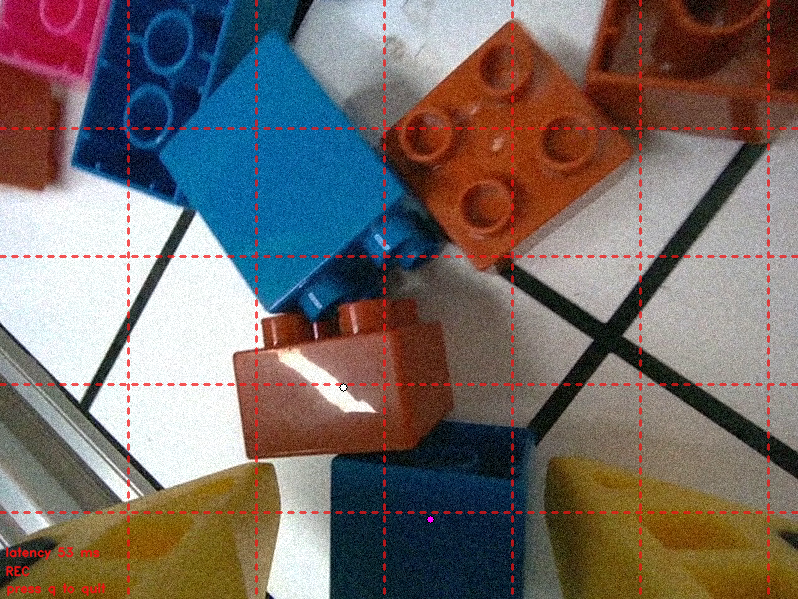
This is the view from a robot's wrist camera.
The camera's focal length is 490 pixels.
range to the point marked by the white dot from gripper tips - 1.0 inches
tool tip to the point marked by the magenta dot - 0.7 inches
